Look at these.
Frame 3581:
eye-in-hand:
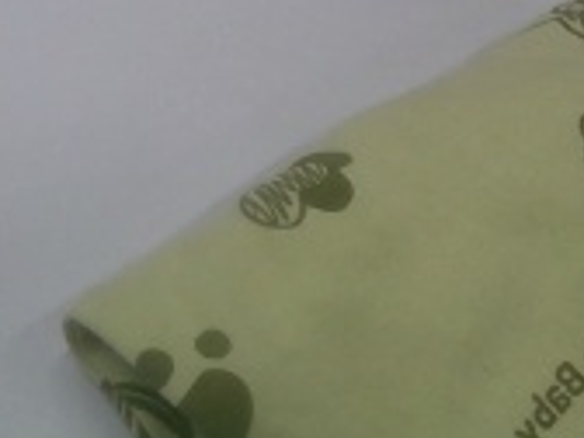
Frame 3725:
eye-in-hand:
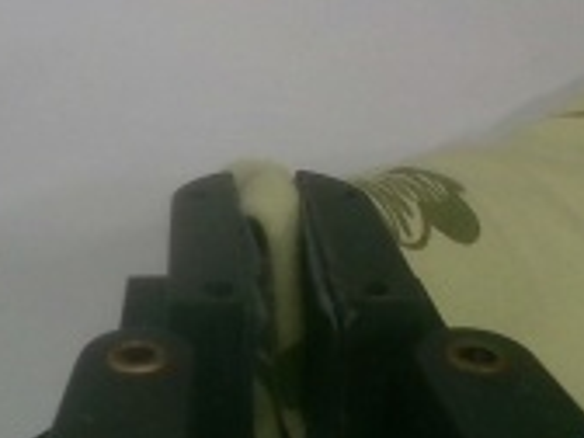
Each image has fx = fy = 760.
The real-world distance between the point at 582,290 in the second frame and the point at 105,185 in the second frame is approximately 11.2 cm.
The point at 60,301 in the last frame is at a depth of 15.6 cm.
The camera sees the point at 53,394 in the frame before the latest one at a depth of 15.9 cm.
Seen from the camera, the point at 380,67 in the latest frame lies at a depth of 24.6 cm.
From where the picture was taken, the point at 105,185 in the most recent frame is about 17.8 cm away.
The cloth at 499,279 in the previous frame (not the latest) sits 17.0 cm from the camera.
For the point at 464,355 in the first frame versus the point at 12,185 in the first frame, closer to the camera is the point at 464,355 in the first frame.
